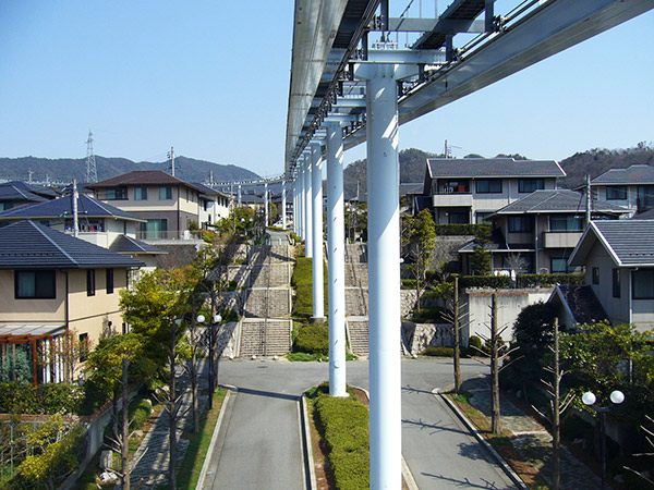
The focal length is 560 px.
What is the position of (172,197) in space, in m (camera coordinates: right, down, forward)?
(-11.83, -3.64, 42.94)

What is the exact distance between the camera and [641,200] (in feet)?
138

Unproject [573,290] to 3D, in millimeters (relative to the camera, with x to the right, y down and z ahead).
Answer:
(8309, 1522, 18844)

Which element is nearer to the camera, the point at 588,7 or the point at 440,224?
the point at 588,7

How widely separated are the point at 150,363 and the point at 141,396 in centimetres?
268

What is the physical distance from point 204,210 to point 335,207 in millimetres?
35364

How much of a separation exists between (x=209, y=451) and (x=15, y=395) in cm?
511

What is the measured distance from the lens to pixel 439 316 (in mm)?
27844

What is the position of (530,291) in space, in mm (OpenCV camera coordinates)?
(9361, 2133, 25781)

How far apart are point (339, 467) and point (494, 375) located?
565cm

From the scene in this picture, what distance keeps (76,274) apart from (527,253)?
77.9 feet

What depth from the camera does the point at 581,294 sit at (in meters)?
18.6

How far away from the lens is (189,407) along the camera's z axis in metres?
17.6

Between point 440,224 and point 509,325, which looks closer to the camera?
point 509,325

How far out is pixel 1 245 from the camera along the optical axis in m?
17.8

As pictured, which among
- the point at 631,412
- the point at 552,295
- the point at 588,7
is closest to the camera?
the point at 588,7

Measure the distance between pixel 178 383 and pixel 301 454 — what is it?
8.11 metres

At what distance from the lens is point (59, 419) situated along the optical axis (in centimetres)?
1252

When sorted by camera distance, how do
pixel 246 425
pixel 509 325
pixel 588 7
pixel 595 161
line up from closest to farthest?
1. pixel 588 7
2. pixel 246 425
3. pixel 509 325
4. pixel 595 161

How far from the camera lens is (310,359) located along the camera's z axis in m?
24.2

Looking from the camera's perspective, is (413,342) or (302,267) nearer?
(413,342)

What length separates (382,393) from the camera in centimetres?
975

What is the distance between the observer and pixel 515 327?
64.1 feet
